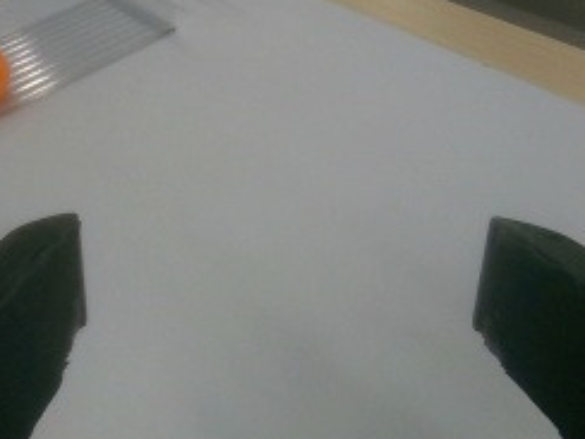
(1) How far away does the point at [394, 169] sit from the point where this was shot in mm? Reply in plain English.
Solution: From the lens, the point at [394, 169] is about 292 millimetres away.
(2) Find the distance between the point at [461, 341] and the point at [394, 169]. Report lengths in mm. Reply in plain English.
Solution: The point at [394, 169] lies at a distance from the point at [461, 341] of about 103 millimetres.
(3) Find the distance between the point at [526, 238] and the camera. Report lengths in mm. Reply in plain English.
Solution: The distance from the camera to the point at [526, 238] comes out to 90 millimetres.
(4) I need to know: is the point at [188, 346] nearer the camera than the point at [245, 101] is?
Solution: yes
(5) how far is it the point at [200, 322] to the point at [526, 238]
Report lengths in mm. Reply in plain English.
Solution: The point at [526, 238] lies at a distance from the point at [200, 322] of about 163 millimetres.
(6) the point at [391, 257] further than 100 millimetres from cam
Solution: yes
(7) Depth to the point at [461, 341], please. Report lengths in mm. Reply in plain English.
Solution: The camera sees the point at [461, 341] at a depth of 227 millimetres.
(8) Using depth, how far is the point at [245, 101] from the point at [188, 346] in mm? Reply in plain English.
Solution: The point at [245, 101] and the point at [188, 346] are 168 millimetres apart.
